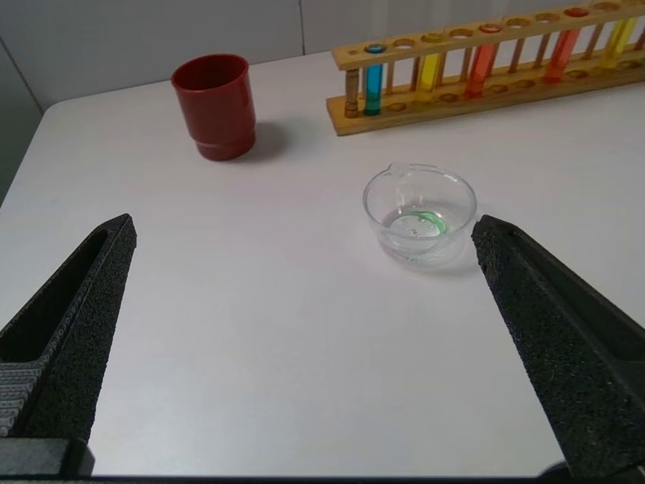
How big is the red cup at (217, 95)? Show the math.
True span ≈ 11.4 cm
Edge pixels: (204, 57), (238, 155)
Span in pixels = √((238 − 204)² + (155 − 57)²) = 104 px
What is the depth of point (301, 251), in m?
0.390
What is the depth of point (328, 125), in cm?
51.4
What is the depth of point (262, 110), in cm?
55.2
